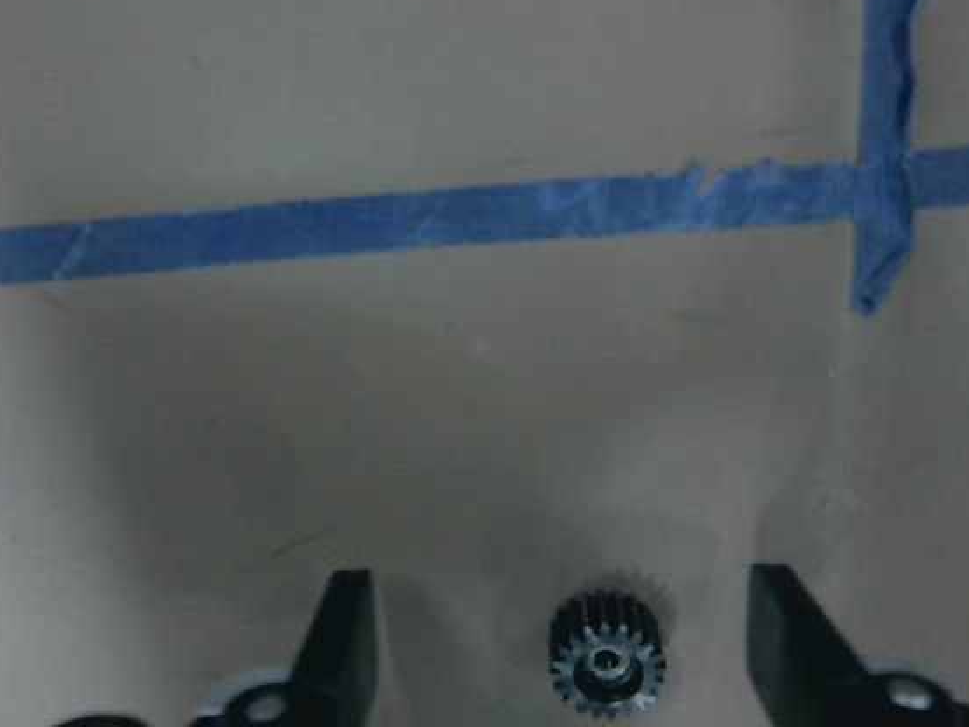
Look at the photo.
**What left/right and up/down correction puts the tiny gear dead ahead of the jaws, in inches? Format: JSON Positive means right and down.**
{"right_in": 0.3, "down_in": 0.2}

